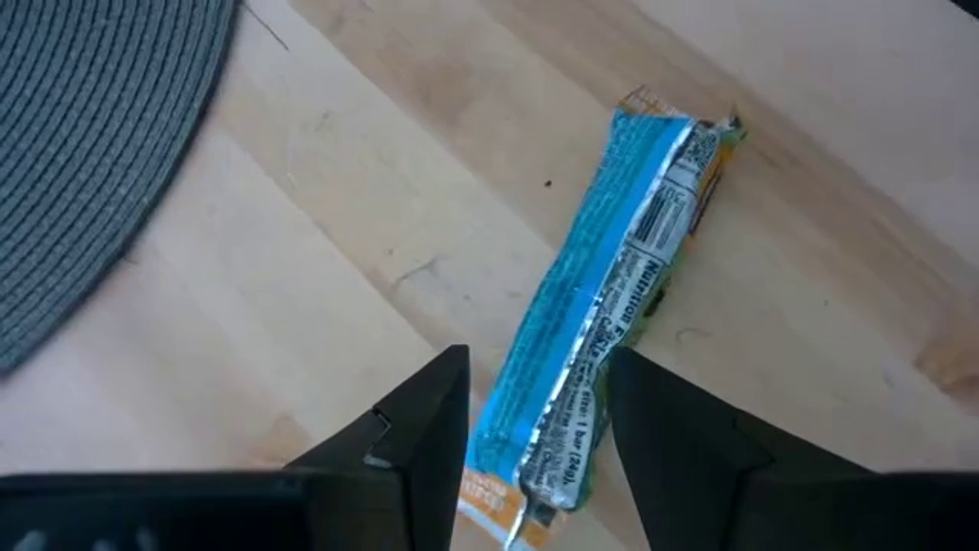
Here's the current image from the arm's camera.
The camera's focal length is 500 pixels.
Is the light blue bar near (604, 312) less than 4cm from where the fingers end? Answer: Yes.
